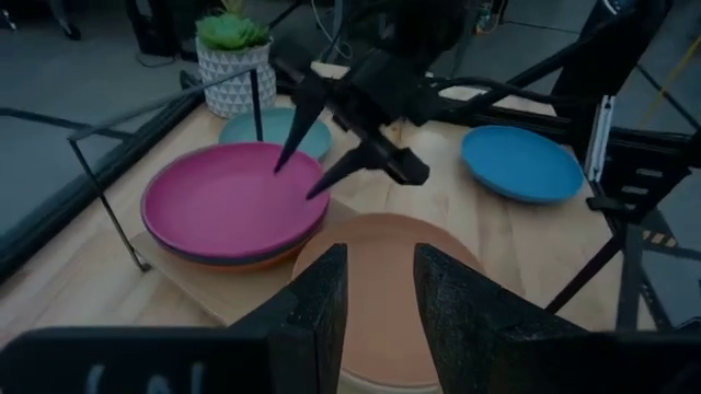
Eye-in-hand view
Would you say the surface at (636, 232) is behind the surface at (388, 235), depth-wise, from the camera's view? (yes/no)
no
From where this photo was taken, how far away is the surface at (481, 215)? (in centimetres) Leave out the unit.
53.0
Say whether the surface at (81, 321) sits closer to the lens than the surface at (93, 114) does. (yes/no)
yes
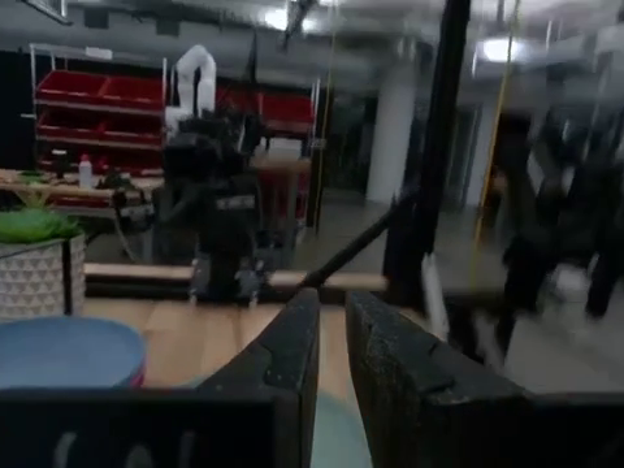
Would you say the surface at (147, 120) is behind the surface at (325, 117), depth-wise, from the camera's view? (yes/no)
no
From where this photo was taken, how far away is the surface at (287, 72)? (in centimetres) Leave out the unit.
470.2
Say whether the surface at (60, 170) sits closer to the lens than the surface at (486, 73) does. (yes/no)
yes
